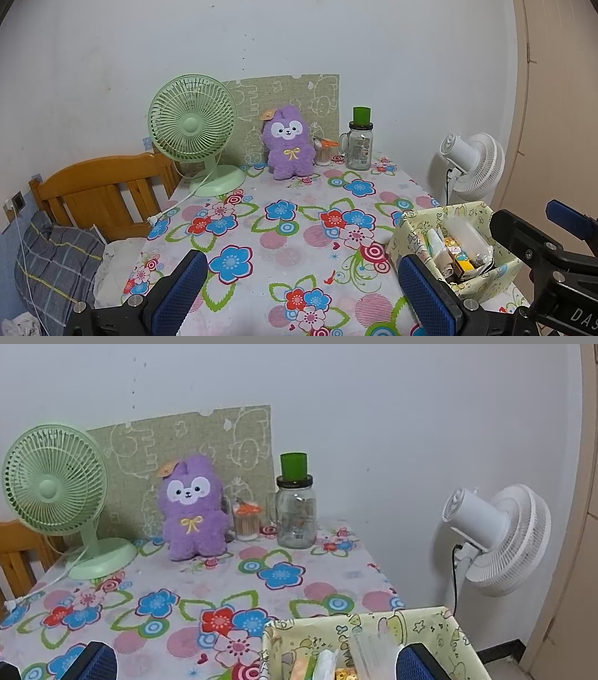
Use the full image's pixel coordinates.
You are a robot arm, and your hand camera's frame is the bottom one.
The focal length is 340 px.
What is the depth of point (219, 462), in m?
0.75
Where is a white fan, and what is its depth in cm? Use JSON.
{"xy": [500, 539], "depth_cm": 63.9}
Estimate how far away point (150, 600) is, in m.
0.56
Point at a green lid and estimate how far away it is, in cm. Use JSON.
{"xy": [293, 467], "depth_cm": 62.7}
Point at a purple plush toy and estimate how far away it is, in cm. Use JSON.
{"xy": [193, 508], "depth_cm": 66.7}
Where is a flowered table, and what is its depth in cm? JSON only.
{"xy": [170, 629], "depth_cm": 48.5}
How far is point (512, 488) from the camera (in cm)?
65.5
